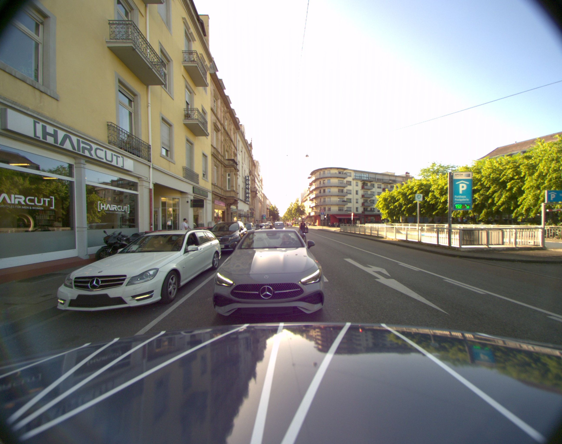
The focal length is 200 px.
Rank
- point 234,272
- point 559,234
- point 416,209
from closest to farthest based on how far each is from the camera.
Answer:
point 234,272
point 559,234
point 416,209

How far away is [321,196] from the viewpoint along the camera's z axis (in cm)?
6272

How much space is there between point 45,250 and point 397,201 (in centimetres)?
3599

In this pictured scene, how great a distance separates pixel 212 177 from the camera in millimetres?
19363

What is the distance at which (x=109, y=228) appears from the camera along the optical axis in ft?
36.7

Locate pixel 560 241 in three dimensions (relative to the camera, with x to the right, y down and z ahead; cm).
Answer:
(1645, 100, 1167)

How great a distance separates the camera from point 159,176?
10.9 m

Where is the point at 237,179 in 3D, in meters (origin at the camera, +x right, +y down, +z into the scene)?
(-5.84, -5.77, 25.57)

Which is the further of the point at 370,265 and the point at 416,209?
the point at 416,209

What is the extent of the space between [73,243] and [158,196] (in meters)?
7.31

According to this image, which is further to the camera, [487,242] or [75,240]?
[487,242]

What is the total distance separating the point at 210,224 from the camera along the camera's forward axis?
1809cm

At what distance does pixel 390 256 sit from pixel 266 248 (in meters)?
6.65

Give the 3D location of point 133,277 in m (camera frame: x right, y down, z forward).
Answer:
(-2.65, 0.95, 3.52)

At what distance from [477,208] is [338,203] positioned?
40380mm

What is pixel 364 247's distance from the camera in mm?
12434

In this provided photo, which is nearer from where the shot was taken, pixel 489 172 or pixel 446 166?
pixel 489 172

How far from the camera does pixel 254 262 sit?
3.65 metres

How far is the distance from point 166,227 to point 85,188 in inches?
345

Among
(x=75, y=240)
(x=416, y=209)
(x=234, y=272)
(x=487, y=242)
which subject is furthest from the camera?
(x=416, y=209)

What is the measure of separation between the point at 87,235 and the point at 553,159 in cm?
2700

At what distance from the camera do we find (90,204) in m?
32.4

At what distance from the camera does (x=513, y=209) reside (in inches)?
649
